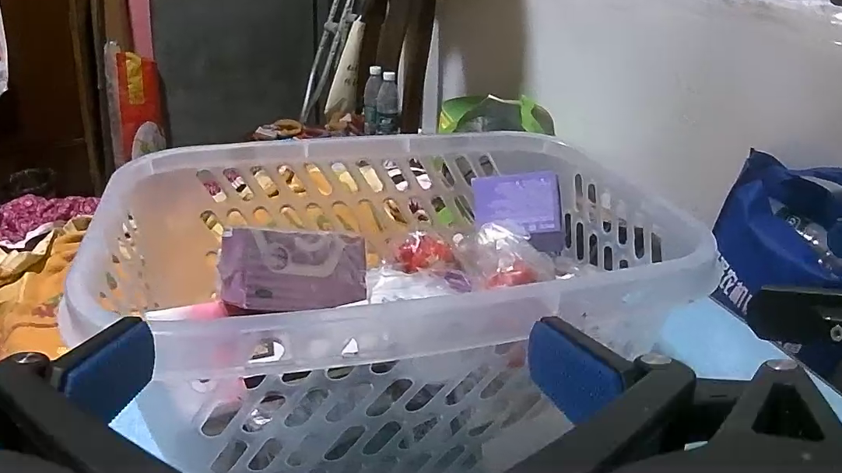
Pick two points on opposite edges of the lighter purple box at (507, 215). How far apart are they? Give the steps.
Real size ≈ 5.0 cm
Edges: (475, 219), (561, 211)
Size in pixels = √((561 − 475)² + (219 − 211)²) = 86 px
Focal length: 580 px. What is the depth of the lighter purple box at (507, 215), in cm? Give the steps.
Distance from the camera = focal length × real size ÷ size in pixels = 580 × 5.0 ÷ 86 = 33.7 cm
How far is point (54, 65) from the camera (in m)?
2.041
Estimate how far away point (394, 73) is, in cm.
159.6
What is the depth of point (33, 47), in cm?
198.8
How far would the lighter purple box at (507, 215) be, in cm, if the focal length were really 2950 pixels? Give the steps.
Distance from the camera = focal length × real size ÷ size in pixels = 2950 × 5.0 ÷ 86 = 171.5 cm
